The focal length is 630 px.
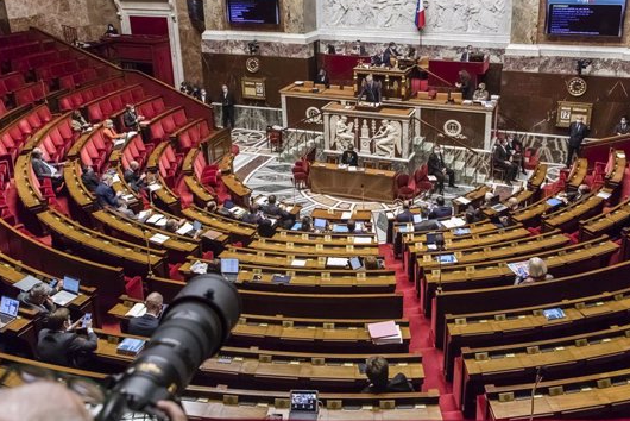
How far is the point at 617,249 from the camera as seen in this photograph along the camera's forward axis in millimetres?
6575

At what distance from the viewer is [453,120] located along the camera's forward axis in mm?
12951

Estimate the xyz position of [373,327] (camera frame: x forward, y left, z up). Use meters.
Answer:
(5.17, -0.49, -0.97)

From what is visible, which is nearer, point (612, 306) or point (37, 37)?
point (612, 306)

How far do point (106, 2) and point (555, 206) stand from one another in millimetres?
14134

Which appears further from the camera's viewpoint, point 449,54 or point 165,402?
point 449,54

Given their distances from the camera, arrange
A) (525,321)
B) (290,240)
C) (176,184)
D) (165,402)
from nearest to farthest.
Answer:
(165,402), (525,321), (290,240), (176,184)

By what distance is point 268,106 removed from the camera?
53.1 ft

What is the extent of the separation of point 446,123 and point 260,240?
6535mm

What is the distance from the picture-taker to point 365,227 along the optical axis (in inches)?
350

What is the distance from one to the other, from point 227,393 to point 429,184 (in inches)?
317

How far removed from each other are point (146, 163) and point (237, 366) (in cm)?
739

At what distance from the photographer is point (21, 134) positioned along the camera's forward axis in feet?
35.7

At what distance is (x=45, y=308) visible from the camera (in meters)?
5.29

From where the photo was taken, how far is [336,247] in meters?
7.53

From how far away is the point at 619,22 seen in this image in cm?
1235

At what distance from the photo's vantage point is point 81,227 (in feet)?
23.5

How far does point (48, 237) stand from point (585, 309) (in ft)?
20.0

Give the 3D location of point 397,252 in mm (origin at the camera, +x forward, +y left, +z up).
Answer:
(8525, -1126, -576)

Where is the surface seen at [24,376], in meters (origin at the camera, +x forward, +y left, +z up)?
(1.06, 0.50, -0.28)

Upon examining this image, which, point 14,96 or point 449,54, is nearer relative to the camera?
point 14,96

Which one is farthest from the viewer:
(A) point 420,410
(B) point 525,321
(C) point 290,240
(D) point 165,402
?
(C) point 290,240

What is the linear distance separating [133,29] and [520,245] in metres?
14.2
